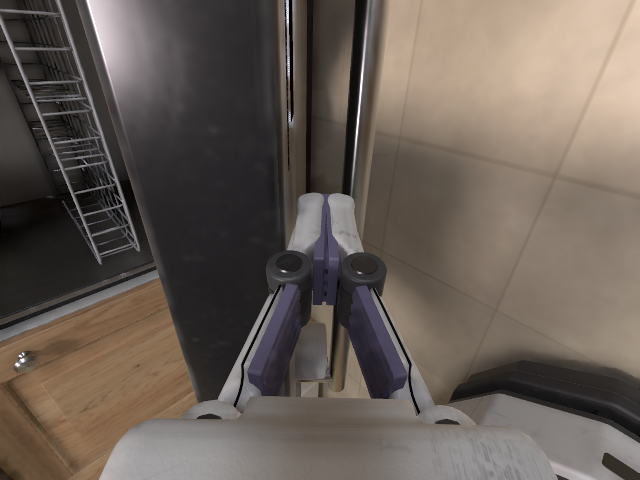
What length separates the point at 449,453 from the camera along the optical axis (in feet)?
0.160

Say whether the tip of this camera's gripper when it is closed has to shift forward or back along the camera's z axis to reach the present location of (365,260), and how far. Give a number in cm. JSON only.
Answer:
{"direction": "back", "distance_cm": 3.4}

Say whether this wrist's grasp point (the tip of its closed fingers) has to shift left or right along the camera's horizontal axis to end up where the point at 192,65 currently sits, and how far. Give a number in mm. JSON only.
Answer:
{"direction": "left", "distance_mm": 38}

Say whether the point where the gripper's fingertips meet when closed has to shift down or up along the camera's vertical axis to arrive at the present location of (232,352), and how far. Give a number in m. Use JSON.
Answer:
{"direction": "down", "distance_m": 0.057}

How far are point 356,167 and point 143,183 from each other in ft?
0.533

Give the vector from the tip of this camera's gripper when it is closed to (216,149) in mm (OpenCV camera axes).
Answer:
(-35, -26, -35)

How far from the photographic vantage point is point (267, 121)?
0.321ft

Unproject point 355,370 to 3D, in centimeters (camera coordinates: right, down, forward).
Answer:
(13.3, 48.7, 117.8)

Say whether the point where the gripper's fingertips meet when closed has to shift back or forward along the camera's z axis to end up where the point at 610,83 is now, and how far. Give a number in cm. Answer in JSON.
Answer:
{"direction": "forward", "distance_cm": 30.4}

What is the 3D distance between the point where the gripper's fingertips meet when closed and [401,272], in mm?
745

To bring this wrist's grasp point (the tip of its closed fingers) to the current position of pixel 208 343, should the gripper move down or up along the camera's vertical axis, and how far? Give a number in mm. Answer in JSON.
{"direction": "down", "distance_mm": 52}

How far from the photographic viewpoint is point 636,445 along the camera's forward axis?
43.1 cm

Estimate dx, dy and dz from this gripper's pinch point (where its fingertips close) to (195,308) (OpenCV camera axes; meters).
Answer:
(-0.056, 0.033, 0.001)

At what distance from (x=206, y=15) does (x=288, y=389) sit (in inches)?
6.65

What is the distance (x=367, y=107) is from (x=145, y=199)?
16.1 centimetres

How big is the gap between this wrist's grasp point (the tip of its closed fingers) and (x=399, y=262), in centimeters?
73.3

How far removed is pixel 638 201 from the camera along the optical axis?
0.461 meters

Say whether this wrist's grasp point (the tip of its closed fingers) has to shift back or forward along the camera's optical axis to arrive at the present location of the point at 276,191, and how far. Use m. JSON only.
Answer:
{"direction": "back", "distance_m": 0.026}

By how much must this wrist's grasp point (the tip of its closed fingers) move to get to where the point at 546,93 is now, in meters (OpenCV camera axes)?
(0.353, -0.227, 0.358)

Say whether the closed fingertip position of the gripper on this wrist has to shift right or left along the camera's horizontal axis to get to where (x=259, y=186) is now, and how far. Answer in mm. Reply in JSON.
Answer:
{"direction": "left", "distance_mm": 23}
